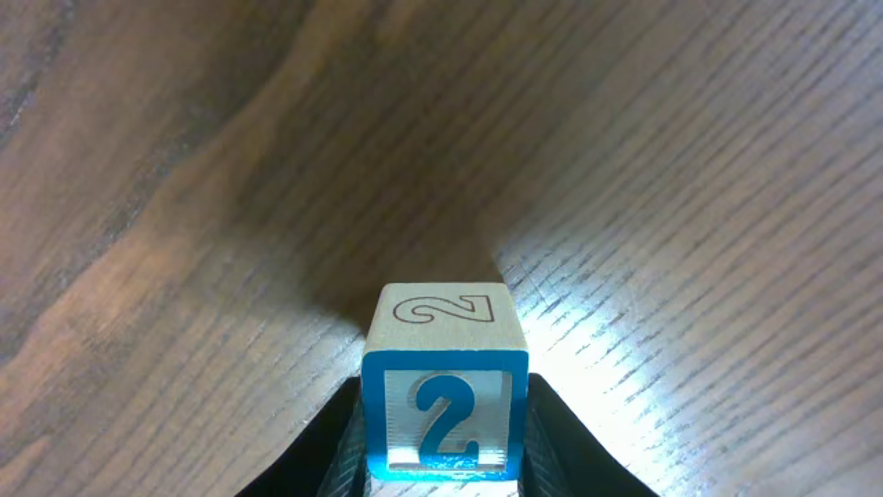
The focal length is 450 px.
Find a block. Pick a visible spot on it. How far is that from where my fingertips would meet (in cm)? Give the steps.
Where the fingertips would meet: at (436, 411), depth ~ 9.5 cm
Block: at (446, 345), depth ~ 7.8 cm
Ahead = object depth - fingertip depth = 7.8 - 9.5 = -1.7 cm
Right of the fingertips ~ 0.2 cm
Down from the fingertips ~ -1.8 cm
Straight-line distance = sqrt(ahead**2 + right**2 + down**2) = sqrt((-1.7)**2 + 0.2**2 + (-1.8)**2) = 2.5 cm
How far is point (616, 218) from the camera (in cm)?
10.1
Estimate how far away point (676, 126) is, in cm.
9.5
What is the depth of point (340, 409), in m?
0.080
